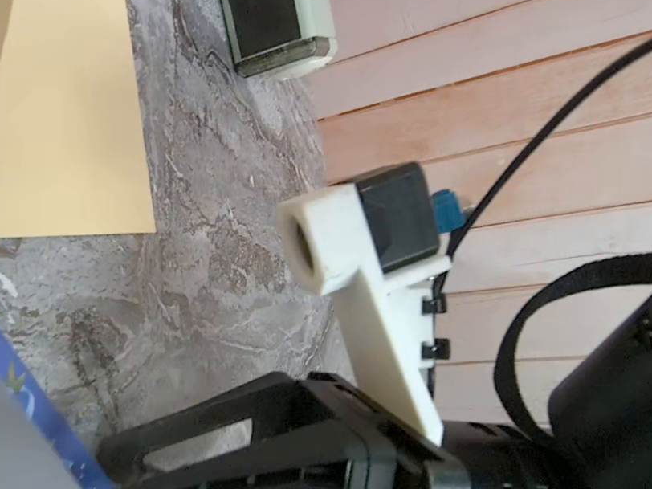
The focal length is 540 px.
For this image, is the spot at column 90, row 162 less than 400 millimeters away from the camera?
Yep
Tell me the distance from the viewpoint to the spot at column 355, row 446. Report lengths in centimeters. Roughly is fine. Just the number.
16
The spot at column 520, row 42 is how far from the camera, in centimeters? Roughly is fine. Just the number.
55
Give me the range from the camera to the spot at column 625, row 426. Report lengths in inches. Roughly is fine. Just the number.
7
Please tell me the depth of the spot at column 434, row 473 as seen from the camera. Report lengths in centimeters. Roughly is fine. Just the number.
16
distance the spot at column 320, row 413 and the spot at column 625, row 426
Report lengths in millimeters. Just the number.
90
